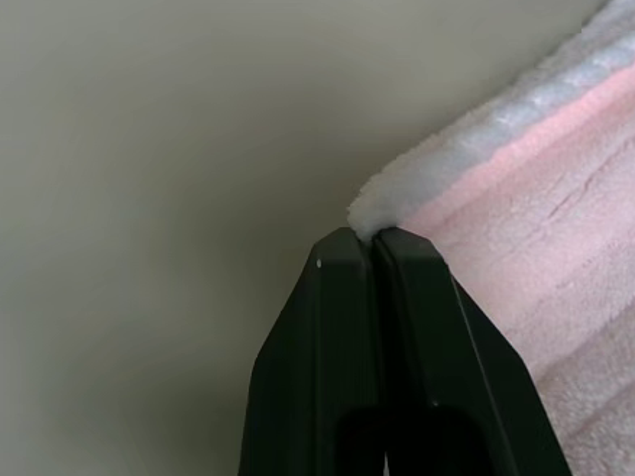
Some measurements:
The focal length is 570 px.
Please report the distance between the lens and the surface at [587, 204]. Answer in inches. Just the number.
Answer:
4.2
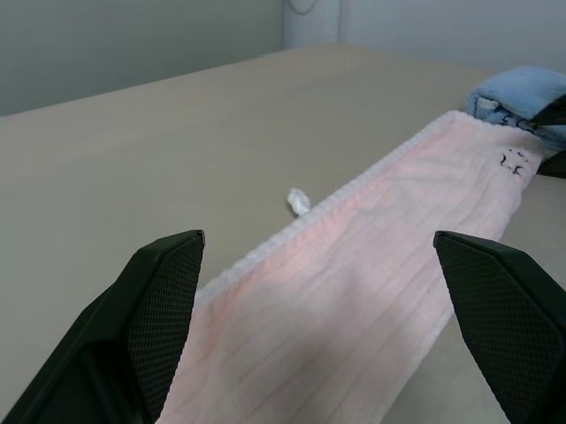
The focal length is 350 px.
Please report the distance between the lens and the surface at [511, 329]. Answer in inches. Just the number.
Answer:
2.7
